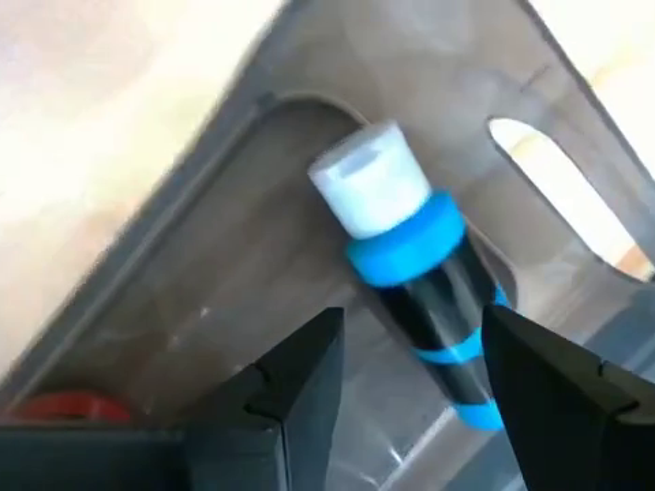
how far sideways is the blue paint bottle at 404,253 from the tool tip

0.4 centimetres to the left

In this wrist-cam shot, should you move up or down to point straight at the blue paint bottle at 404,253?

Up

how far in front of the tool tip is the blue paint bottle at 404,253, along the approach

1.1 centimetres

